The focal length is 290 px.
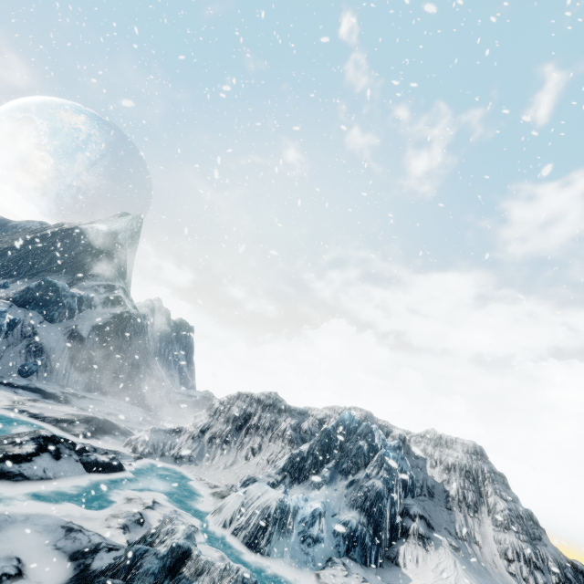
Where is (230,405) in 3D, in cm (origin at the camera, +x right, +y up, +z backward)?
(-421, -777, -1997)

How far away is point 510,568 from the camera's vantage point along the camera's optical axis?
11164 mm

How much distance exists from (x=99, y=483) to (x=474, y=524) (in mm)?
15404

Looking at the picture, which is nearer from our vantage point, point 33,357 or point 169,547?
point 169,547

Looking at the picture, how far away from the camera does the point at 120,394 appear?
1280 inches

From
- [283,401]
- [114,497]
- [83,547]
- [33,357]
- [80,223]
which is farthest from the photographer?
[80,223]

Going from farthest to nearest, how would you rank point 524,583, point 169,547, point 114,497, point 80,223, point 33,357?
point 80,223
point 33,357
point 524,583
point 114,497
point 169,547

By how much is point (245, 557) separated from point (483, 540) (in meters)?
10.2

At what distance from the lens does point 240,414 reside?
19.2 m

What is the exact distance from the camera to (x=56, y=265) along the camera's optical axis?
45.8 metres

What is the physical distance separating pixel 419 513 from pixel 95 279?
164 feet

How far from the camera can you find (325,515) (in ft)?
37.1

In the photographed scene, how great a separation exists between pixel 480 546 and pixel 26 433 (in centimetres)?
1797

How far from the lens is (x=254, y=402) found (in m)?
20.1

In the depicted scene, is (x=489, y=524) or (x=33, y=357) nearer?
(x=489, y=524)

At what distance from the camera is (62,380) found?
27.6 m

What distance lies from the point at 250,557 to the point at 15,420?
1405cm

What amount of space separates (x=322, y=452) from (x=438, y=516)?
18.4 ft

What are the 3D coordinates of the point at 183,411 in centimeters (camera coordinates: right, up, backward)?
(-1596, -1771, -4309)

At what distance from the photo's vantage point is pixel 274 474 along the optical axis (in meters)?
13.9

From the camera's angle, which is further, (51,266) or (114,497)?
(51,266)

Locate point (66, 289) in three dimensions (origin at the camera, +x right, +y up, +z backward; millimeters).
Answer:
(-27143, 274, -35094)

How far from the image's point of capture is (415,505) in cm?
1293
